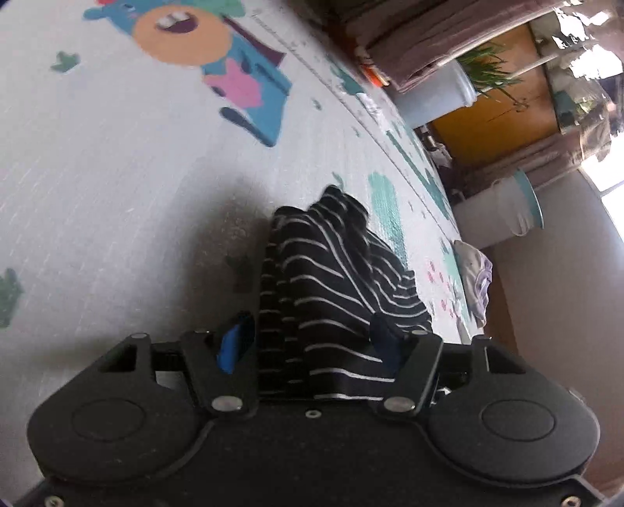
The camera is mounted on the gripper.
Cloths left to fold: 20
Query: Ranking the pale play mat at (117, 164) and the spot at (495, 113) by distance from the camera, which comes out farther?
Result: The spot at (495, 113)
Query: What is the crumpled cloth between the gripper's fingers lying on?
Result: a pale printed mat
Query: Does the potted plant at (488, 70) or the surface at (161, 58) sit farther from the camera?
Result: The potted plant at (488, 70)
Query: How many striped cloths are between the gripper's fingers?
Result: one
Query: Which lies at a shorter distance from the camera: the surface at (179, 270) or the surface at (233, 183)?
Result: The surface at (179, 270)
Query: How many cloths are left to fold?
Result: 20 cloths
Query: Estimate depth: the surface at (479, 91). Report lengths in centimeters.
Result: 114.3cm
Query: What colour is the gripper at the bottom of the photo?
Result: black
